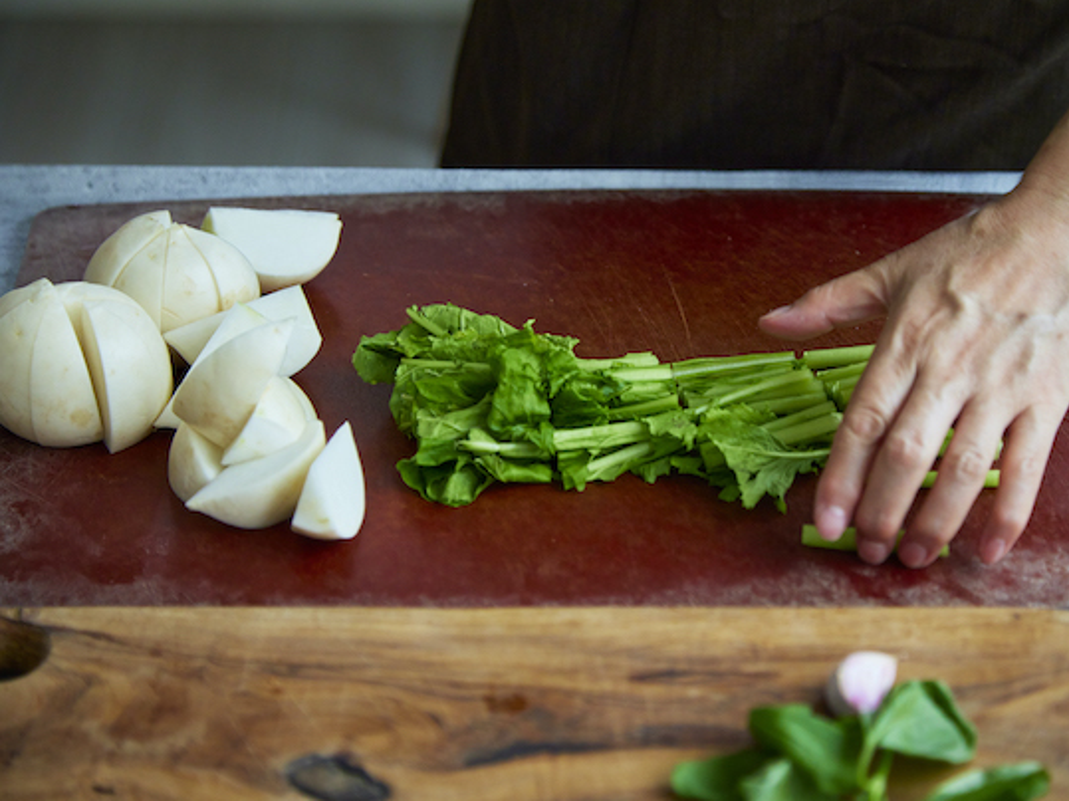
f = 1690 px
distance from the peeled white vegetable located at <173, 270> to the surface at <1026, 677>, in centimeters? Leave out the unit. 40.6
Of the green leafy vegetable located at <599, 409> and the surface at <385, 659>, which sits deeper in the scene? green leafy vegetable located at <599, 409>
Where along the depth axis is the green stem located at <847, 540>, counting from the camera, in centimeters? Leave out the unit. 69.2
Range to the peeled white vegetable located at <173, 270>, in centimeters? Leave out the unit. 75.6
Find the distance between the green stem located at <847, 540> and the green leafy vegetable located at <599, 409>. (in centimeters) Leave out the unit. 11.9
Please compute the straight-line distance between the surface at <593, 496> and the surface at <385, 659>. (in centimeters) Leave out the unit. 14.0
Check: the surface at <593, 496> nearer than 100 cm to camera? yep
